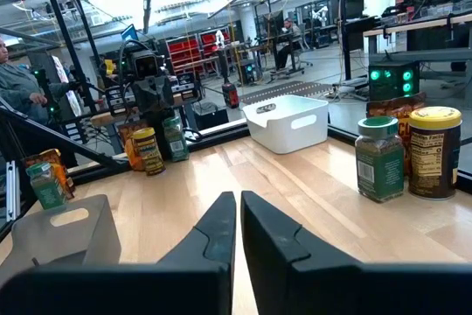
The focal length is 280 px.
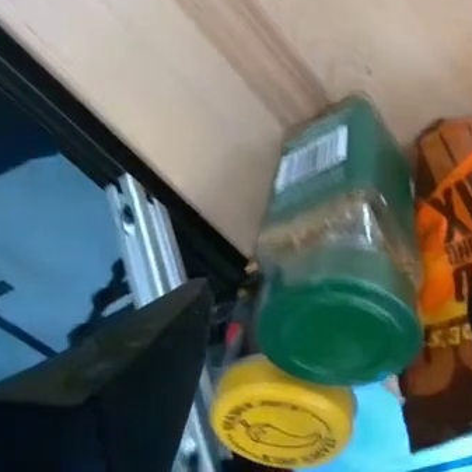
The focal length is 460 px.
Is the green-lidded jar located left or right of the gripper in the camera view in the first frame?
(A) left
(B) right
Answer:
B
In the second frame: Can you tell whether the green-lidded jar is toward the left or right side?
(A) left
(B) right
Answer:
B
